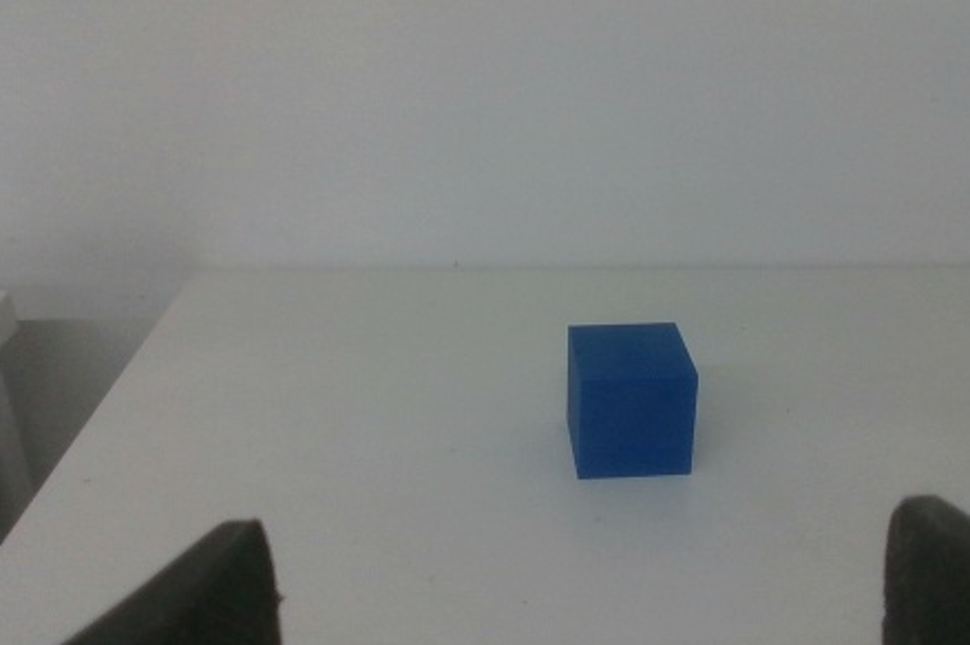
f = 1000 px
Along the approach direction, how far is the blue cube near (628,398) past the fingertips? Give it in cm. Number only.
27.5
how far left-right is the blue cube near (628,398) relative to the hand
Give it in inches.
right: 1.0
